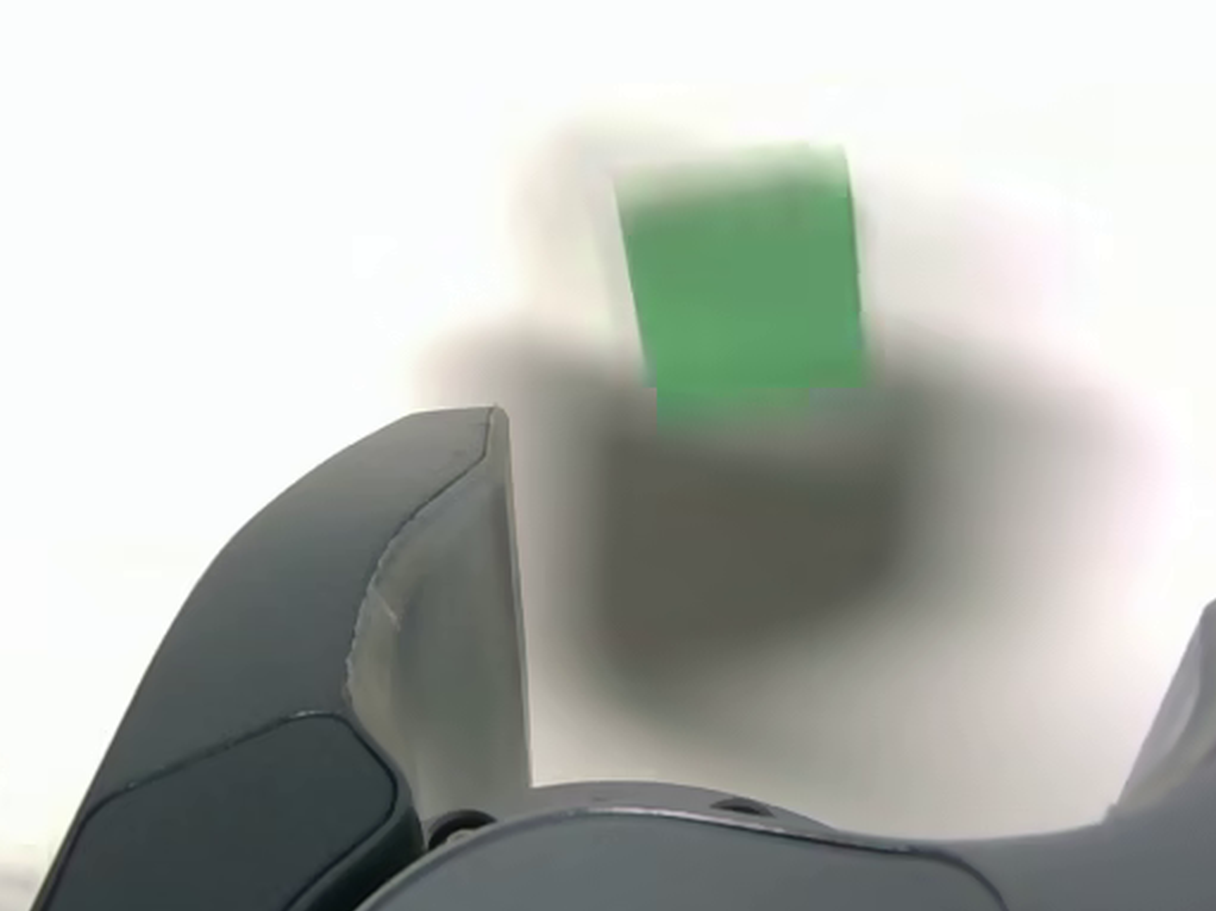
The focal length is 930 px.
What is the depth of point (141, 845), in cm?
6.7
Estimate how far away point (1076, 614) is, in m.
0.229
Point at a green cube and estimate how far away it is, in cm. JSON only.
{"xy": [743, 277], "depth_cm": 17.0}
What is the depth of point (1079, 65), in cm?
18.0
